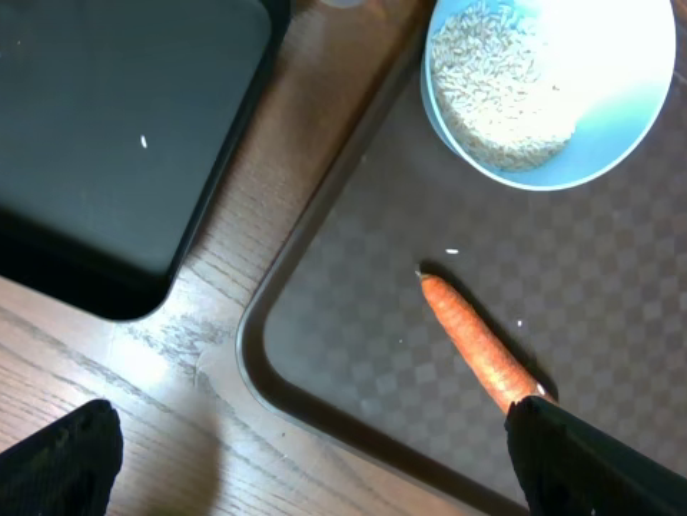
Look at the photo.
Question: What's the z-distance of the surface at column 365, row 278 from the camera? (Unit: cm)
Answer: Close to 27 cm.

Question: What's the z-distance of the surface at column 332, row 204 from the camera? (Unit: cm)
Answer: Close to 26 cm.

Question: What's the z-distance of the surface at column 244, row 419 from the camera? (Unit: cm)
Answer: Close to 28 cm.

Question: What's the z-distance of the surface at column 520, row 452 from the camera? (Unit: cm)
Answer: Close to 9 cm.

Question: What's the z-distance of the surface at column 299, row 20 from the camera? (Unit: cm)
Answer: Close to 25 cm.

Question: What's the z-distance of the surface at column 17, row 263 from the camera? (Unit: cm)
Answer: Close to 25 cm.

